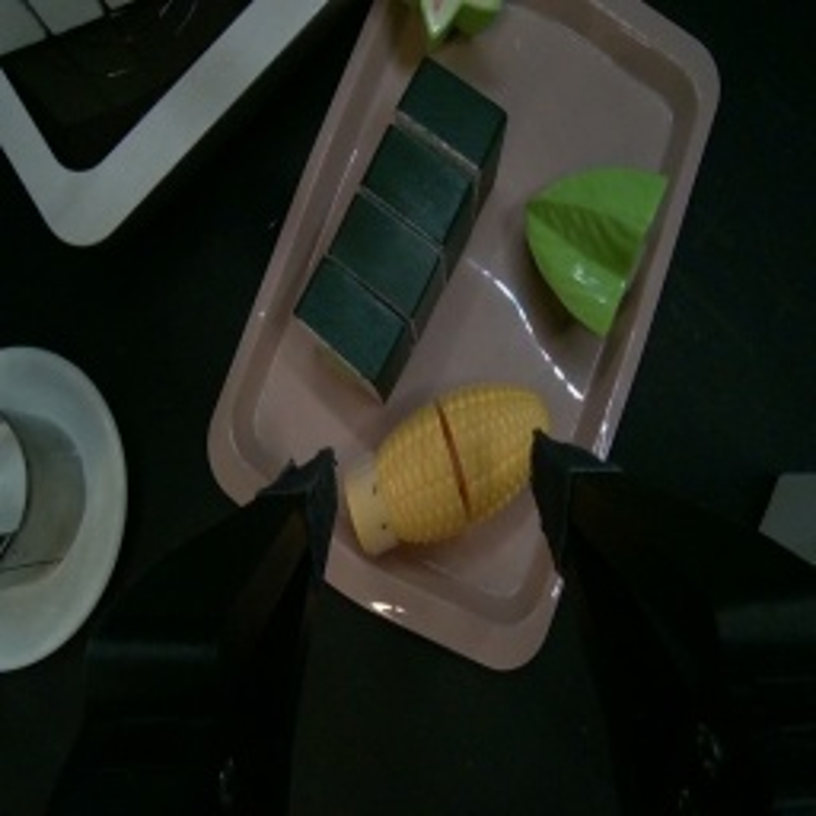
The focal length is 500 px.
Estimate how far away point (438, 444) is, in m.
0.173
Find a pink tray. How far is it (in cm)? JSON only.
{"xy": [655, 81], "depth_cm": 21.8}
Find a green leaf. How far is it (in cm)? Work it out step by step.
Pixel: (597, 218)
Edge pixels: (528, 219), (639, 259)
Apparent size = √((639 - 528)² + (259 - 219)²) = 118 px
Actual size ≈ 4.3 cm
Depth = focal length · actual size / apparent size = 500 · 4.3 / 118 = 18.2 cm
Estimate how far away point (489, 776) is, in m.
0.194
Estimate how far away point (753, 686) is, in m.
0.070
